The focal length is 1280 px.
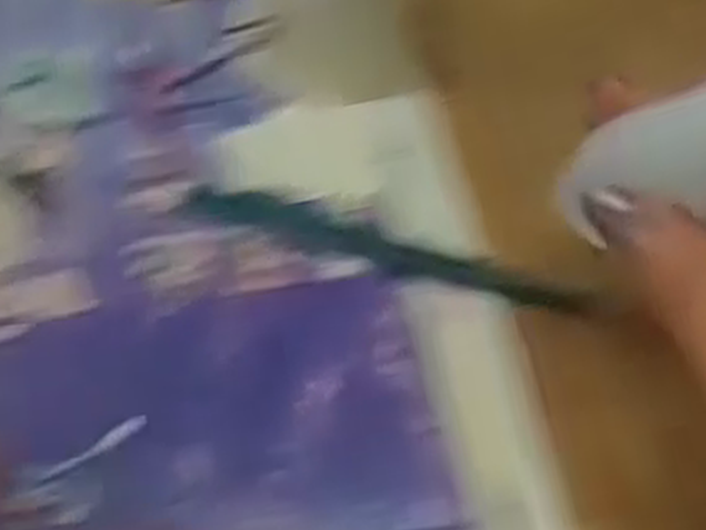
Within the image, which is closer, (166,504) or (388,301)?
(166,504)

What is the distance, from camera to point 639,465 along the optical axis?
357 millimetres

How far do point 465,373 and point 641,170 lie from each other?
87mm

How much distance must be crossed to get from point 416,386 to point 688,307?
3.43 inches

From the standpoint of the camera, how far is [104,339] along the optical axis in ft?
1.148

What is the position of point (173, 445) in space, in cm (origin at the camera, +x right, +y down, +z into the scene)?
(-4.8, 4.8, 34.0)

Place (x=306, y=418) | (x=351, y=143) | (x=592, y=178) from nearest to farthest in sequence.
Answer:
(x=592, y=178) → (x=306, y=418) → (x=351, y=143)

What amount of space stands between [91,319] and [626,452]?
0.489 ft

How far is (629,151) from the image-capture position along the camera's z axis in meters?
0.297

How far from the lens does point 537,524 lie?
0.343 m

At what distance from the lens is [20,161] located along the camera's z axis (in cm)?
37.4

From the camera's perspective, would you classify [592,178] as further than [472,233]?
No

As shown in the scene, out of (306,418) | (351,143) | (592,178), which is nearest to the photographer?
(592,178)

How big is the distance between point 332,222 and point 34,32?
0.114m

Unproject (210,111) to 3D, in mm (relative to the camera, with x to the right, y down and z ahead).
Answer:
(-44, -47, 390)

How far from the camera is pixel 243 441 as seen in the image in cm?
34.4

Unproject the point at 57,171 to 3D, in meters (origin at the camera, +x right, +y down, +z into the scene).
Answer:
(-0.088, -0.028, 0.375)

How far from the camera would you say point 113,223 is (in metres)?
0.369

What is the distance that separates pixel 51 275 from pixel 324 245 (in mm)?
79

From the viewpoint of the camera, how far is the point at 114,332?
0.351 meters

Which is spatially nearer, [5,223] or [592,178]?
[592,178]

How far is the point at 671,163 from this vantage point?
0.951 ft
